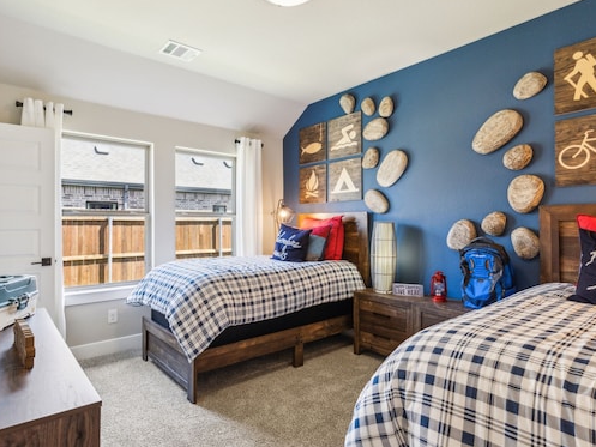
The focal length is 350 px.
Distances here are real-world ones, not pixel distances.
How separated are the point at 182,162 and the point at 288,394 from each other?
2.66 meters

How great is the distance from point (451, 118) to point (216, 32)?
2071 millimetres

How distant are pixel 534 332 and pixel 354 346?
7.05ft

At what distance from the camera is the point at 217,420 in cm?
207

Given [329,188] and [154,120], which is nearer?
[154,120]

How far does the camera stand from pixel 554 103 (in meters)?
2.61

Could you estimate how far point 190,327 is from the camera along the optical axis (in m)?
2.23

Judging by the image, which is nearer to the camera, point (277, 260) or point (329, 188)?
point (277, 260)

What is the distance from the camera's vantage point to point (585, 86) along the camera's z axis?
249cm

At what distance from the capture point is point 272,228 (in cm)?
459

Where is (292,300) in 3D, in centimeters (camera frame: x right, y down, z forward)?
(-6, 62, 281)

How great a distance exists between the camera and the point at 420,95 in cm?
334

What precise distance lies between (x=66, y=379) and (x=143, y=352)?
2134 millimetres

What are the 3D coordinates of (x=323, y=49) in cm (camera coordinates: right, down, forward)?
(20, -146, 298)

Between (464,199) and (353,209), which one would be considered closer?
(464,199)

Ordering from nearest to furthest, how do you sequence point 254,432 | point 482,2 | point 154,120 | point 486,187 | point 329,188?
point 254,432
point 482,2
point 486,187
point 154,120
point 329,188

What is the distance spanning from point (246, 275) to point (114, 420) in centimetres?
123

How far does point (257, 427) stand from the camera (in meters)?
2.02

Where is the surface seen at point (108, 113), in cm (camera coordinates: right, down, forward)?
(-182, -105, 318)

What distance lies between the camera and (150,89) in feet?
10.5

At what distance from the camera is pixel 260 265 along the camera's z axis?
3002 mm

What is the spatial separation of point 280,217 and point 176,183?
1.38m

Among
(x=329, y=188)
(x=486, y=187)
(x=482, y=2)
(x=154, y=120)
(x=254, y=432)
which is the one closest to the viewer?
(x=254, y=432)
